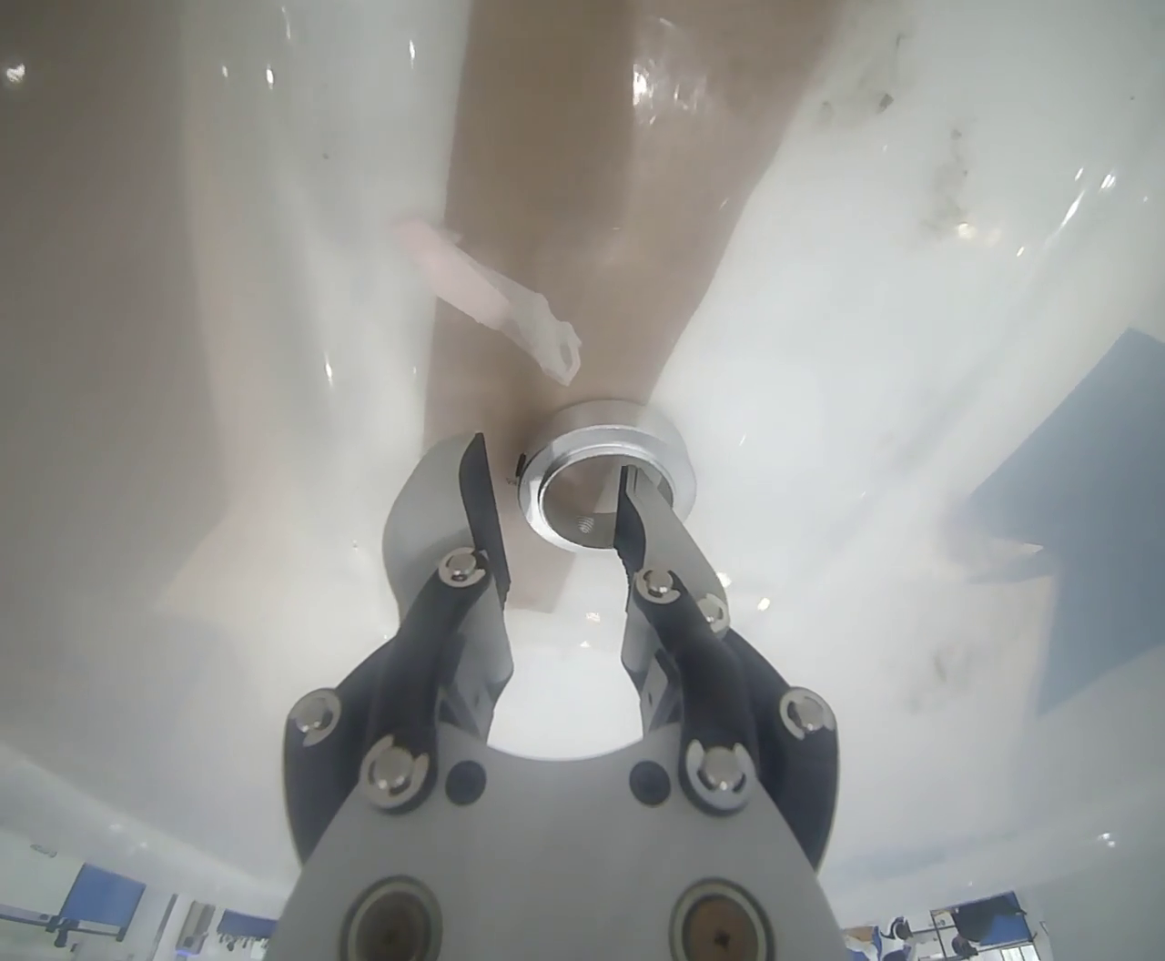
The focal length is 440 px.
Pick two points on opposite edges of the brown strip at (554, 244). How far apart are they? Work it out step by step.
True size ≈ 6.0 cm
Endpoints: (448, 195), (693, 309)
Apparent size = √((693 − 448)² + (309 − 195)²) = 270 px
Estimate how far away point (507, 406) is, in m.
0.122
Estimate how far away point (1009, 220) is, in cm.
8.6
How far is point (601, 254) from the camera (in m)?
0.096
